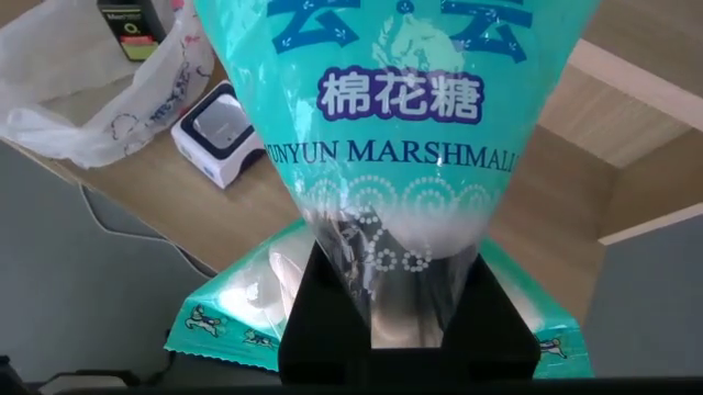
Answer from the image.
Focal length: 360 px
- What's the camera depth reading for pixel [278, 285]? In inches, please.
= 3.9
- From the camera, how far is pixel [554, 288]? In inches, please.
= 20.1
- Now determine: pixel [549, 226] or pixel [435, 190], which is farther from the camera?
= pixel [549, 226]
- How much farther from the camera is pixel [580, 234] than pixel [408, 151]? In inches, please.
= 19.0
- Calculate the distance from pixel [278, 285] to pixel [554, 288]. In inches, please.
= 20.8
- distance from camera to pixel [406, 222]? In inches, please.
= 2.7
